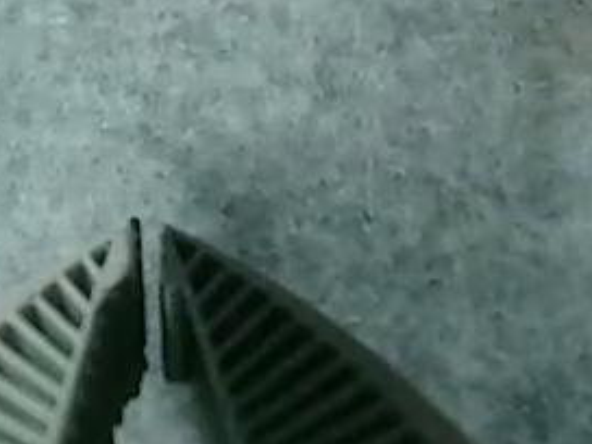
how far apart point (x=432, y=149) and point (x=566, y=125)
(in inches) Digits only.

0.9

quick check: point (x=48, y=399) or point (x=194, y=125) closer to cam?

point (x=48, y=399)

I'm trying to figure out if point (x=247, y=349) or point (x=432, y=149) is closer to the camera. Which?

point (x=247, y=349)

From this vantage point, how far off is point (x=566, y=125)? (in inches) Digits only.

6.9

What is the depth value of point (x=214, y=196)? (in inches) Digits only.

6.7

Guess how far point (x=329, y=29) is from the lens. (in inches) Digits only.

6.8

